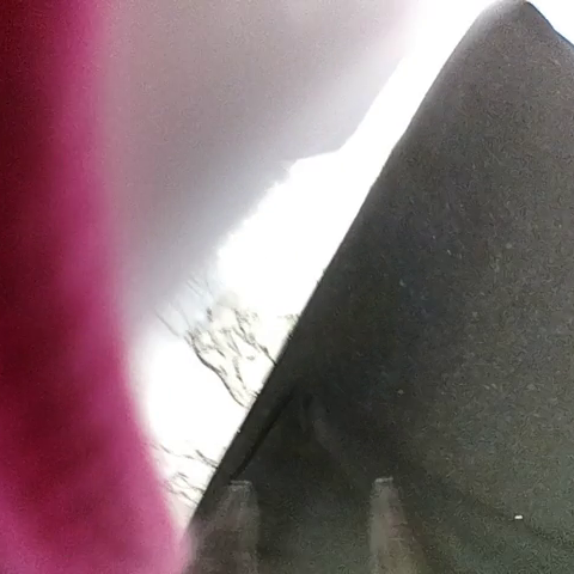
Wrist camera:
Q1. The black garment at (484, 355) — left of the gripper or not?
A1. no

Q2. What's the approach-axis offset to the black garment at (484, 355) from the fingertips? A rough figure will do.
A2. It's 9 centimetres.

